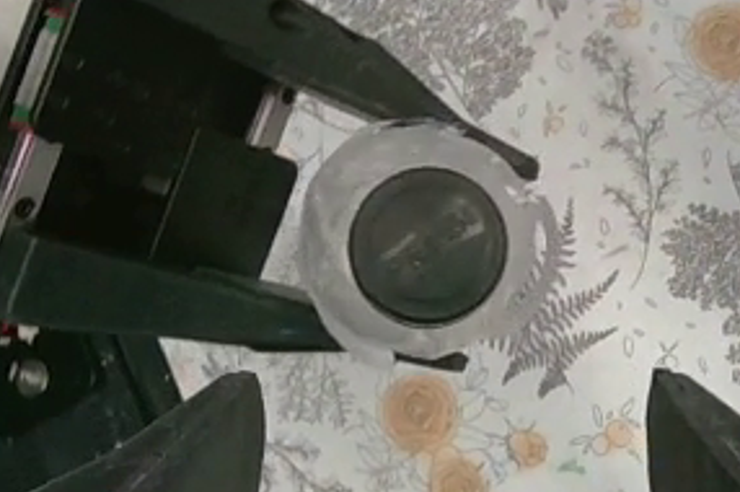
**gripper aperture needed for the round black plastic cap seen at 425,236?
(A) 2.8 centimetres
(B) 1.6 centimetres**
A

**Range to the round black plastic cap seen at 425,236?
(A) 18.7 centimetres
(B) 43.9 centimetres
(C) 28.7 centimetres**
A

